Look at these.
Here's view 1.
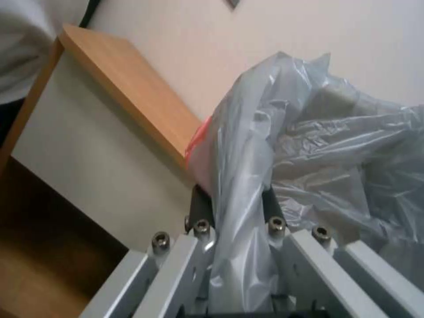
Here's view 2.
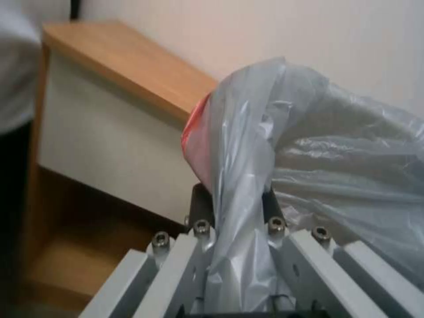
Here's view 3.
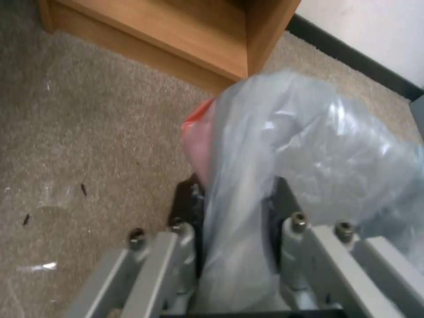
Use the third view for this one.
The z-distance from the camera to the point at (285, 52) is 641 mm.
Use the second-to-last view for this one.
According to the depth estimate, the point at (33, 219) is 395 mm from the camera.
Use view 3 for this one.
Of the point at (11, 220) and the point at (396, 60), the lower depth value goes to the point at (11, 220).
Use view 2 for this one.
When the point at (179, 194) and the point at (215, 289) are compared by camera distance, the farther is the point at (179, 194).
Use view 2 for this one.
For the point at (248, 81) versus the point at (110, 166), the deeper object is the point at (110, 166).
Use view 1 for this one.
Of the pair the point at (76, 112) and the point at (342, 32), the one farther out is the point at (342, 32).
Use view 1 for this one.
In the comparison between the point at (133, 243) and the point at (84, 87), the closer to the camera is the point at (84, 87).
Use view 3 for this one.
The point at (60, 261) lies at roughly 285 mm from the camera.
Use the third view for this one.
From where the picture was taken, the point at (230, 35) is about 474 mm away.
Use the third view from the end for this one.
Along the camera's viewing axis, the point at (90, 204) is 339 mm out.
